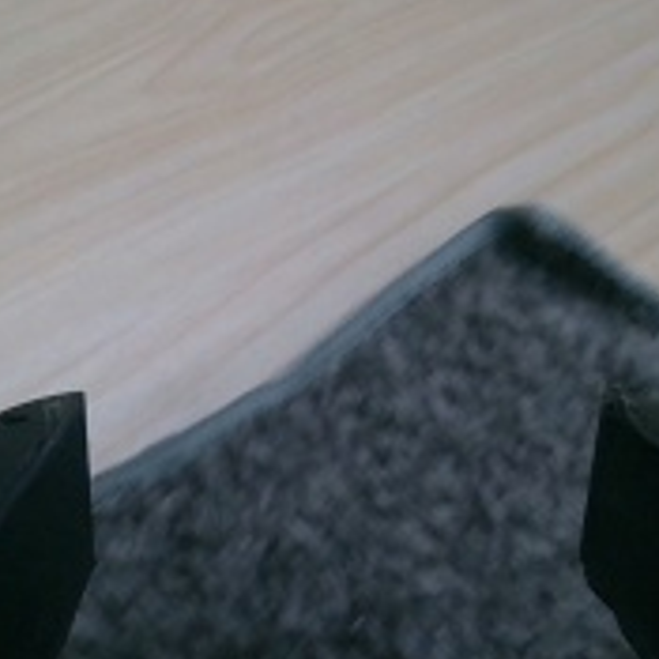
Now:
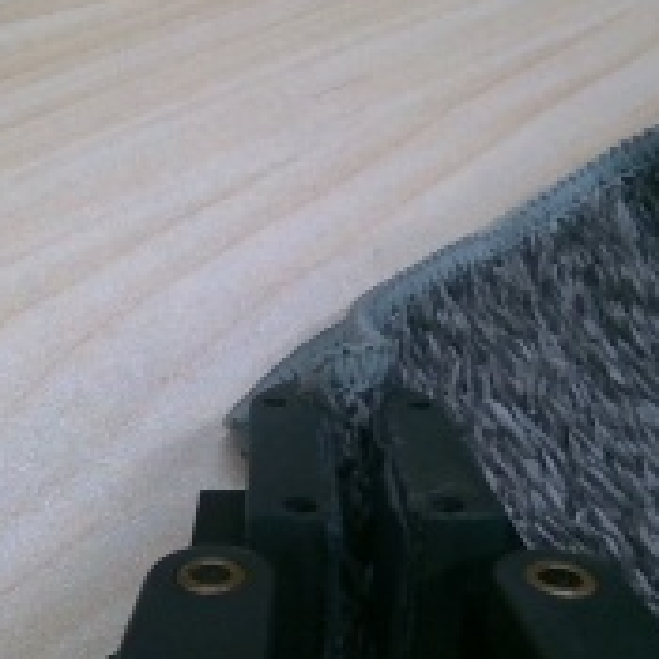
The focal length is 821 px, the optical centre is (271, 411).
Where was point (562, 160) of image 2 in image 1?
[359, 312]
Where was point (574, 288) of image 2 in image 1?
[353, 436]
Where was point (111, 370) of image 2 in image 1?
out of view
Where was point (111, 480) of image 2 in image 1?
out of view
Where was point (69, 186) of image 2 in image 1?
out of view
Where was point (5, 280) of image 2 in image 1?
out of view
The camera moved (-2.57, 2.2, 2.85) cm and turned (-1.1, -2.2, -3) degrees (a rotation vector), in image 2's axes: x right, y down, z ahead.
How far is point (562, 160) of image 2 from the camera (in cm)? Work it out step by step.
In image 1: (359, 312)
Lens distortion: small
Without the rotation = (359, 312) rotated by (1.1, 2.2, 3) degrees = (397, 301)
Parallax in x = 397 - 562 = -165 px
Pixels from centre = 397 - 271 = 126 px
Depth = (focal length * move right - pixels from centre * move ahead) / parallax = (821 * (-2.57) - 126 * 2.85) / (-165) = (-2109.97 - 359.1) / (-165) = -2469.07 / (-165) = 15.0 cm
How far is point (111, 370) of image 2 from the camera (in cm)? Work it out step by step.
In image 1: out of view, so can't triangulate
Depth ≈ 12.2 cm
